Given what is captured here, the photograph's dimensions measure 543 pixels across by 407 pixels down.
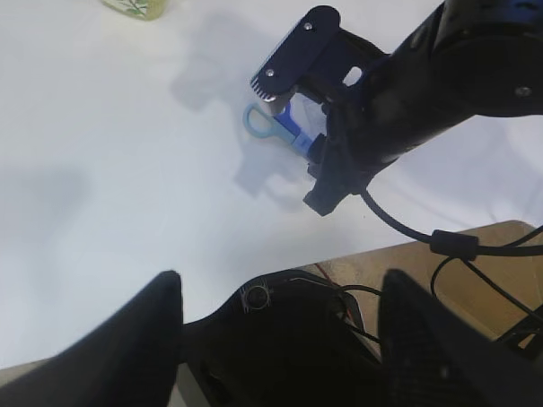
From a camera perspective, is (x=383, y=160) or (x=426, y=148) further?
(x=426, y=148)

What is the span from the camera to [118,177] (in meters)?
0.371

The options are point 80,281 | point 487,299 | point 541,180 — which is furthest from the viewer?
point 487,299

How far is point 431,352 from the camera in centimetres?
8.8

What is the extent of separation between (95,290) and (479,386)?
33.8cm

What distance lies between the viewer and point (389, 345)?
0.367 ft

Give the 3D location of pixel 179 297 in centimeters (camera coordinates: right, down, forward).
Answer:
(-2.4, 2.4, 11.6)

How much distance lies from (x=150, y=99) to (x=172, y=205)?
0.096m

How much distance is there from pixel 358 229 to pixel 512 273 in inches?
44.70

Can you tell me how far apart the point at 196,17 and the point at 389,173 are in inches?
9.62

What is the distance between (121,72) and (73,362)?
0.348 m

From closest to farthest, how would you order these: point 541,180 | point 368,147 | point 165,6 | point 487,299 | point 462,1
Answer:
1. point 462,1
2. point 368,147
3. point 165,6
4. point 541,180
5. point 487,299

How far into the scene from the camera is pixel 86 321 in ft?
1.159

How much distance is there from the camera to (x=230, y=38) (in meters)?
0.415

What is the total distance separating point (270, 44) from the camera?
428 millimetres

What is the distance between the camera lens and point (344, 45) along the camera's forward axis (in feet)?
0.890

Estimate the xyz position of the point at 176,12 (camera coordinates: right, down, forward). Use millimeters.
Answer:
(-88, -176, 402)

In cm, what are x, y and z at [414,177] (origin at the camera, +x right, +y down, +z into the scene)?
(15.0, -2.7, 46.3)

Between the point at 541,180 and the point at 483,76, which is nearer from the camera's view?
the point at 483,76

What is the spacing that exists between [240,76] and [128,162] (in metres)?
0.131

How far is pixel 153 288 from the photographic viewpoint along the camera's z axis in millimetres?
106

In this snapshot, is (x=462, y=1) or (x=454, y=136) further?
(x=454, y=136)

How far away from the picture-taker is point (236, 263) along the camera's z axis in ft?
1.296
